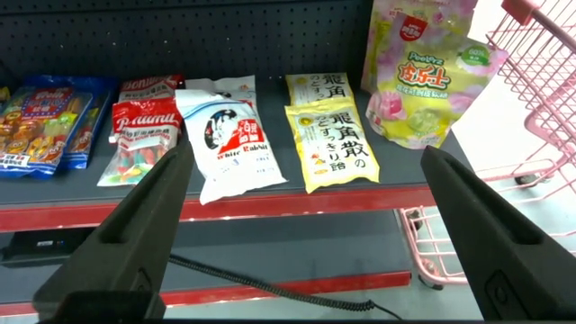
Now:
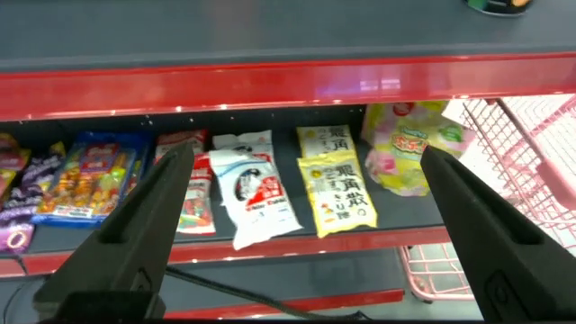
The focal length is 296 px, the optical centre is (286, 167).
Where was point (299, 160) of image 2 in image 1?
[286, 108]
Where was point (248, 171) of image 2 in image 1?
[222, 112]
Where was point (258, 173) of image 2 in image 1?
[234, 114]
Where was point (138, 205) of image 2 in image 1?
on the gripper
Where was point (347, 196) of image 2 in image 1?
[343, 145]
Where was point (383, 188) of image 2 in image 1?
[387, 140]
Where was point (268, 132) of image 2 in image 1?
[251, 78]
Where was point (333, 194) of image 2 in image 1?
[326, 143]
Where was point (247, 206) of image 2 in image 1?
[219, 154]
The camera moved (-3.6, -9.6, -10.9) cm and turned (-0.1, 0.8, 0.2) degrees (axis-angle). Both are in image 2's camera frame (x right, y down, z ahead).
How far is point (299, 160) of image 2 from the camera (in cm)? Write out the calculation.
Same point in image 1: (286, 108)
Lens distortion: small
Corrected for the turn = (286, 108) rotated by (0.1, -0.8, -0.2) degrees = (282, 107)
Parallax in y = 107 - 160 = -53 px
Pixels from centre = 107 - 167 = -60 px
Depth = (focal length × move down - pixels from centre × move ahead) / parallax = (296 × (-9.6) - (-60) × (-10.9)) / (-53) = (-2841.6 - 654) / (-53) = -3495.6 / (-53) = 66.0 cm
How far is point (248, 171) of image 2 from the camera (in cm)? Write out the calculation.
Same point in image 1: (222, 112)
Lens distortion: small
Corrected for the turn = (222, 112) rotated by (0.1, -0.8, -0.2) degrees = (217, 112)
Parallax in y = 112 - 171 = -59 px
Pixels from centre = 112 - 167 = -55 px
Depth = (focal length × move down - pixels from centre × move ahead) / parallax = (296 × (-9.6) - (-55) × (-10.9)) / (-59) = (-2841.6 - 599.5) / (-59) = -3441.1 / (-59) = 58.3 cm
